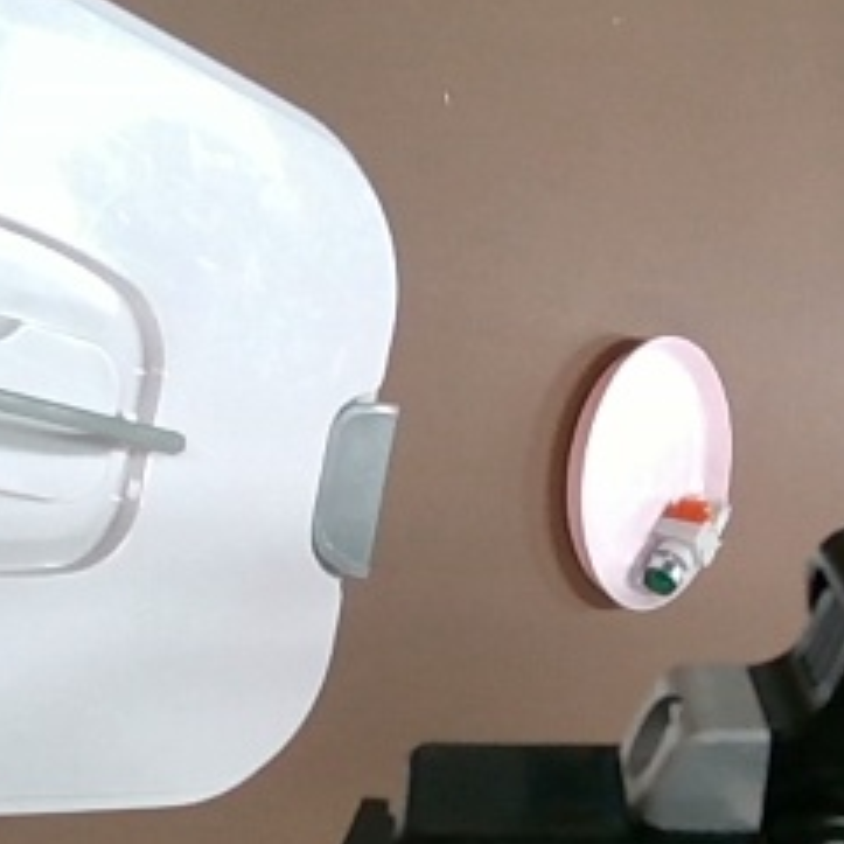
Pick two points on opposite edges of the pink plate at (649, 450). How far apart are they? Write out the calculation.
Actual size ≈ 17.9 cm
Edges: (649, 341), (649, 607)
Size in the image = 607 − 341 = 266 px
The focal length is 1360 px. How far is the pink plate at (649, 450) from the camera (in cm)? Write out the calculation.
Depth = focal length × actual size ÷ size in the image = 1360 × 17.9 ÷ 266 = 91.5 cm
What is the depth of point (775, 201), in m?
1.004
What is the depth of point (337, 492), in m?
0.484
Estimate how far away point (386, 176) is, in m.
0.688
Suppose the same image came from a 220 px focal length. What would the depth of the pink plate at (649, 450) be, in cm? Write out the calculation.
Depth = focal length × actual size ÷ size in the image = 220 × 17.9 ÷ 266 = 14.8 cm
